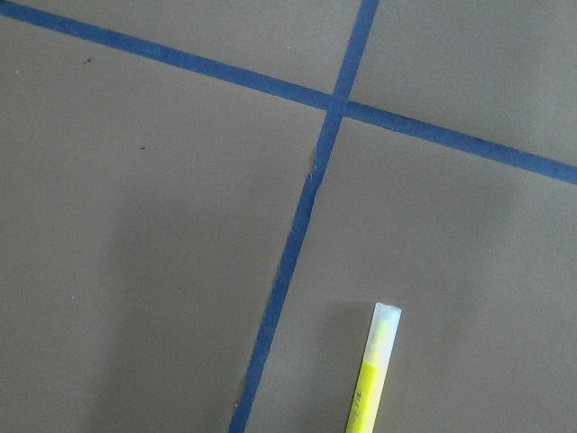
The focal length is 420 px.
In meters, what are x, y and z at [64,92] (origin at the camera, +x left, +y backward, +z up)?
(0.144, -0.266, 0.078)

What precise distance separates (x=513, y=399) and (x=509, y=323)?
0.048 m

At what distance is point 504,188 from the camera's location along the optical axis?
254 millimetres

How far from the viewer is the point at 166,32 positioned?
26.1cm

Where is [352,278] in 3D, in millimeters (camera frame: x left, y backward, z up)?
(-39, -261, -40)

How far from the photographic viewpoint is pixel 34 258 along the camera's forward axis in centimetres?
27.1

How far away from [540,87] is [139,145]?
249 mm

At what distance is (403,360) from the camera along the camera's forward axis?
26.1cm

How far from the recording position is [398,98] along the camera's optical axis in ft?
0.837

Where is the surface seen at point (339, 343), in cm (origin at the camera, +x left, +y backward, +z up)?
(-3.1, -26.3, -8.1)

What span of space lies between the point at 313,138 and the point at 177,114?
8.7 cm

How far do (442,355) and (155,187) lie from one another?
20.9cm

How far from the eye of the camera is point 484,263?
0.840 feet

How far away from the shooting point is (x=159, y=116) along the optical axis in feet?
0.863

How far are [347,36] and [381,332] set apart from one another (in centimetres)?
18.3

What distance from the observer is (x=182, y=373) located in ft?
0.881

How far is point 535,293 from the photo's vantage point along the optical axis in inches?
10.05

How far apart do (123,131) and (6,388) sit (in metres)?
0.188
